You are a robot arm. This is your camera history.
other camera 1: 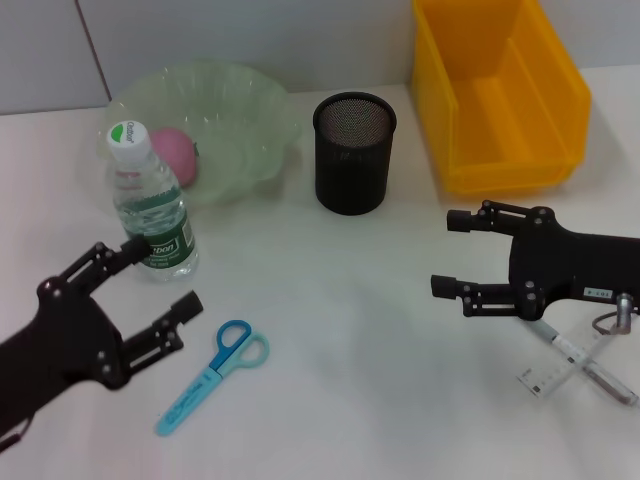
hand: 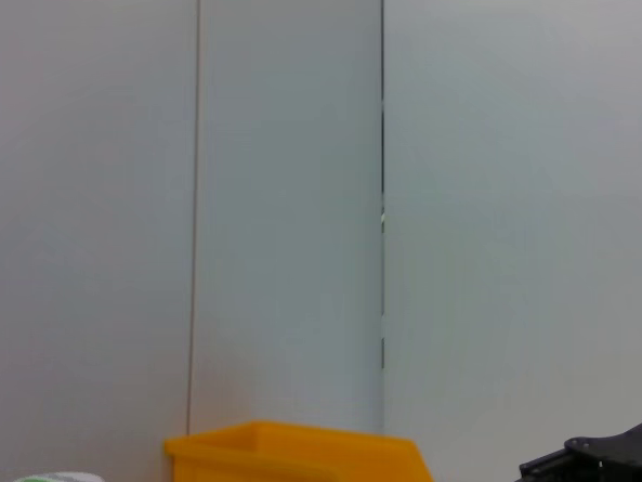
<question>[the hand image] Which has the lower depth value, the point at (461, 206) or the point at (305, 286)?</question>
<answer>the point at (305, 286)</answer>
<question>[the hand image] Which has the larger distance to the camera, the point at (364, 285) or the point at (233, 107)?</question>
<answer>the point at (364, 285)</answer>
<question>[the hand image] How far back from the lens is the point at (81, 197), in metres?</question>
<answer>about 0.526 meters</answer>
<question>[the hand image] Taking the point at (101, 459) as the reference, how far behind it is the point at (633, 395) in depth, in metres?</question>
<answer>about 0.268 meters</answer>
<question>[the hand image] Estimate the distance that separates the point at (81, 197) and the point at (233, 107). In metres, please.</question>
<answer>about 0.225 meters</answer>
